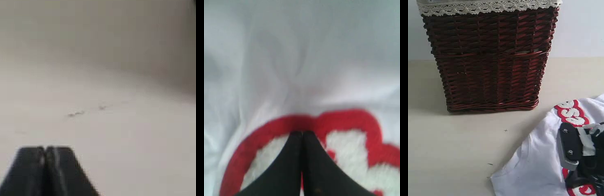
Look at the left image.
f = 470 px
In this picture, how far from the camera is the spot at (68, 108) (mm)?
Around 390 millimeters.
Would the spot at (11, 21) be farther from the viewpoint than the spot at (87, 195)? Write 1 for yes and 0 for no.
1
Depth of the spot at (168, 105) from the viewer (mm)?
Around 414 millimeters.
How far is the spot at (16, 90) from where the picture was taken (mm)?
Around 398 millimeters.
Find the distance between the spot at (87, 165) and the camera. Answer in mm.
Around 348 millimeters.
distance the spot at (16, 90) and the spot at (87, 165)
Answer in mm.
Around 96 millimeters.
